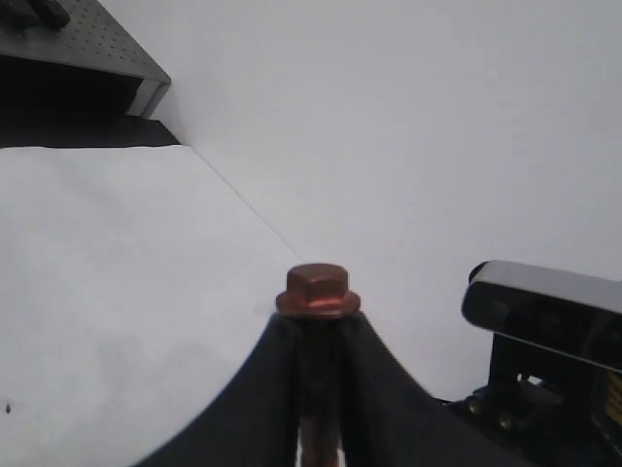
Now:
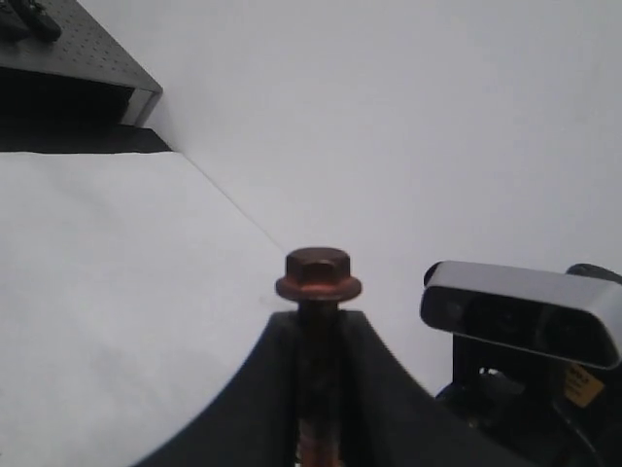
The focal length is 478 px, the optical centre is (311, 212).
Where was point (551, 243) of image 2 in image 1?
[567, 254]
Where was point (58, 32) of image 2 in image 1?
[66, 19]
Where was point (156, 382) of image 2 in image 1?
[168, 389]
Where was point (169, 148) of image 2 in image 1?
[177, 141]
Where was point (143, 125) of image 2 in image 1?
[150, 116]
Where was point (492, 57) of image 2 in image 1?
[515, 63]
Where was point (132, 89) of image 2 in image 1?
[140, 79]
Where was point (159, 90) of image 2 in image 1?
[168, 81]
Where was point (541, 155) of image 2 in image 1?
[561, 165]
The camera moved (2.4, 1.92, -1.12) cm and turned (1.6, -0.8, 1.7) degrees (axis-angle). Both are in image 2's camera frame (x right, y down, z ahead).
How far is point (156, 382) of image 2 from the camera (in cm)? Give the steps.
Same point in image 1: (168, 389)
Lens distortion: small
With the camera's turn undone = (168, 389) rotated by (-1.6, 0.8, -1.7) degrees = (179, 408)
Parallax in y = 408 − 382 = 26 px
Pixels from centre = 408 − 212 = 196 px
Depth = (focal length × move down − pixels from centre × move ahead) ÷ parallax = (478 × 1.92 − 196 × (-1.12)) ÷ 26 = (917.76 − (-219.52)) ÷ 26 = 1137.28 ÷ 26 = 43.7 cm
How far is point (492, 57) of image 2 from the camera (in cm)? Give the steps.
Same point in image 1: (515, 63)
Lens distortion: small
With the camera's turn undone = (515, 63) rotated by (-1.6, 0.8, -1.7) degrees = (517, 71)
Parallax in x = 517 − 492 = 25 px
Pixels from centre = 517 − 311 = 206 px
Depth = (focal length × move right − pixels from centre × move ahead) ÷ parallax = (478 × 2.4 − 206 × (-1.12)) ÷ 25 = (1147.2 − (-230.72)) ÷ 25 = 1377.92 ÷ 25 = 55.1 cm
